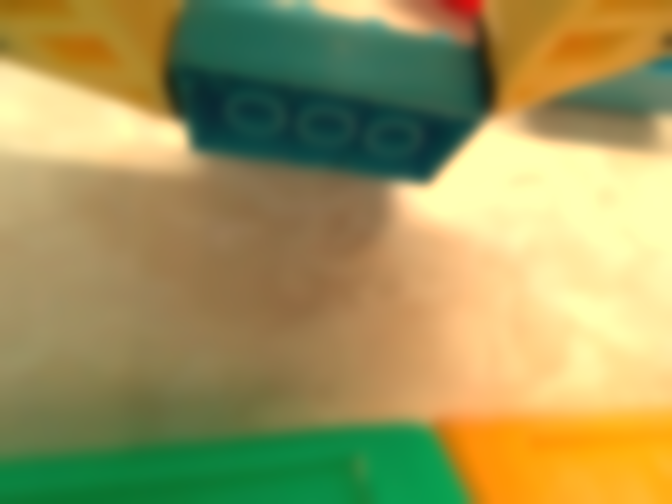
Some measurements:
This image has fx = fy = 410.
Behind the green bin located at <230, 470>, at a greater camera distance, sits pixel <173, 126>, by 5 centimetres.
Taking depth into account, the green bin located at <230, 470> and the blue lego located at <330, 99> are 7 centimetres apart.
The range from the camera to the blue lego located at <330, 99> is 8 centimetres.
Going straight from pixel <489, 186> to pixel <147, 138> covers 11 centimetres.
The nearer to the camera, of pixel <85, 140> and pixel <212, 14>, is pixel <212, 14>.
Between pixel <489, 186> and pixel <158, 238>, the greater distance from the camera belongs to pixel <489, 186>.
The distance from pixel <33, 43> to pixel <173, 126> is 5 centimetres.
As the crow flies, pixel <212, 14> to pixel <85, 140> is 6 centimetres.
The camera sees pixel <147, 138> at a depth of 12 centimetres.
